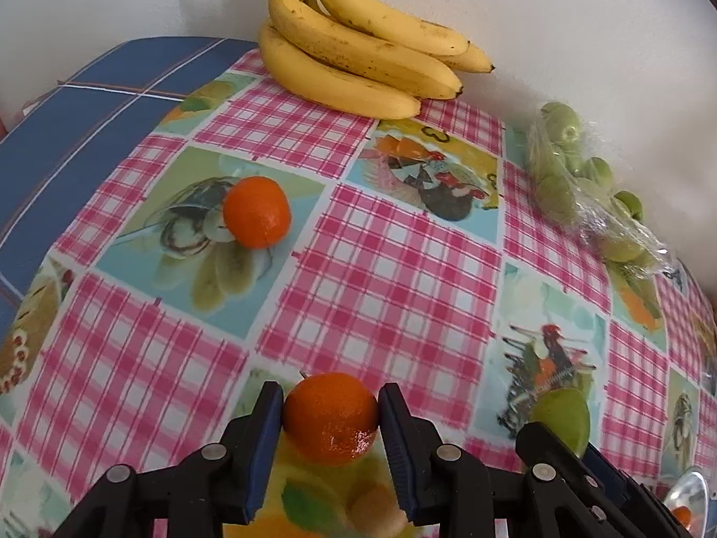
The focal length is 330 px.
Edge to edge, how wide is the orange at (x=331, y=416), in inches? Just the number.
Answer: 1.4
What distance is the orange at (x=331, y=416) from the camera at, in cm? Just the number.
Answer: 10.9
